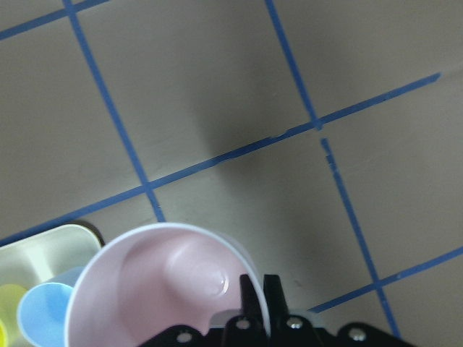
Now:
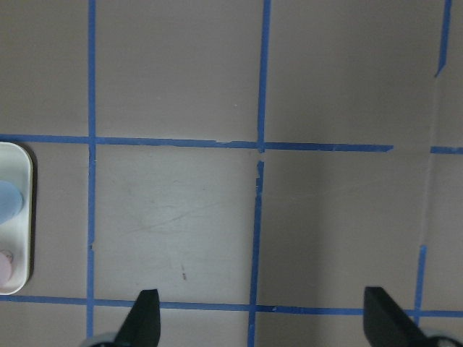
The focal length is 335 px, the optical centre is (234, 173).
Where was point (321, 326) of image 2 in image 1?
out of view
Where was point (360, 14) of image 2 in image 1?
out of view
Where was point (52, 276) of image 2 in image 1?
hidden
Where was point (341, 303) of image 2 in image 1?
out of view
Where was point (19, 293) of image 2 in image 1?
out of view
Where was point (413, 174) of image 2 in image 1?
out of view
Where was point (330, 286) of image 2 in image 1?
out of view
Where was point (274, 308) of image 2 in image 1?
out of view
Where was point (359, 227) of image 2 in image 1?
out of view
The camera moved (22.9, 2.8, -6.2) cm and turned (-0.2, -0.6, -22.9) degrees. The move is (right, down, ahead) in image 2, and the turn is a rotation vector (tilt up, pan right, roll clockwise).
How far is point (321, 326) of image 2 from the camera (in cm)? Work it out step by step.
In image 1: out of view, so can't triangulate
Depth ≈ 50.4 cm
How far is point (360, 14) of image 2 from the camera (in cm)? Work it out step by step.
In image 1: out of view, so can't triangulate
Depth ≈ 46.9 cm
